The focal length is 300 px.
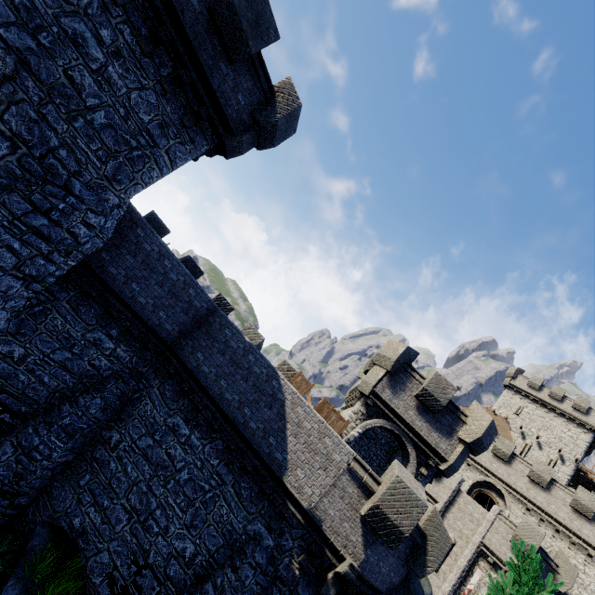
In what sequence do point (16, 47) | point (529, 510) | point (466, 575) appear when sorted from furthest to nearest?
1. point (529, 510)
2. point (466, 575)
3. point (16, 47)

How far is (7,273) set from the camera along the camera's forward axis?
788 centimetres

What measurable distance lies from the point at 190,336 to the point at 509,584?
40.1 feet

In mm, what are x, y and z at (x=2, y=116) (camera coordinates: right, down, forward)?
(-7104, -4352, 7160)

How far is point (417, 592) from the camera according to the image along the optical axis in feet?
39.5

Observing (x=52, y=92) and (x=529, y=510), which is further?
(x=529, y=510)

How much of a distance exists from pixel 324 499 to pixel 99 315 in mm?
10881

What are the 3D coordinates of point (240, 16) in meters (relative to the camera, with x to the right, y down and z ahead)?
(-1.64, -8.05, 8.52)

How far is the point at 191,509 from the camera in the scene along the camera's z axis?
10859 millimetres

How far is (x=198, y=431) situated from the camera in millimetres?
11891

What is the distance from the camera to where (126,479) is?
36.8 ft

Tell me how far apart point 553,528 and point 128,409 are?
109 feet

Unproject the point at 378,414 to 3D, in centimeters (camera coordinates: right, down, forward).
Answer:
(440, 631, 1608)

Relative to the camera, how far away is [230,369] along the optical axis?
12398mm

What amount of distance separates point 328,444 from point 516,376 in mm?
44807

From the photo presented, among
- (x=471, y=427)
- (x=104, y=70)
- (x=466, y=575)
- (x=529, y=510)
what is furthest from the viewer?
(x=529, y=510)

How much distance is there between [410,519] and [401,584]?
13.7 ft

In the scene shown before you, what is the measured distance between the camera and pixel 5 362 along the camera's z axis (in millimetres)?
10539

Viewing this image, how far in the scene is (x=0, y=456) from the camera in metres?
10.1

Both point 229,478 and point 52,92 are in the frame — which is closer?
point 52,92

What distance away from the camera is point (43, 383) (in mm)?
11180

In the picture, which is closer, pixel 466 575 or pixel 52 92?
pixel 52 92

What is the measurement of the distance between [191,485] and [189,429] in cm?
198
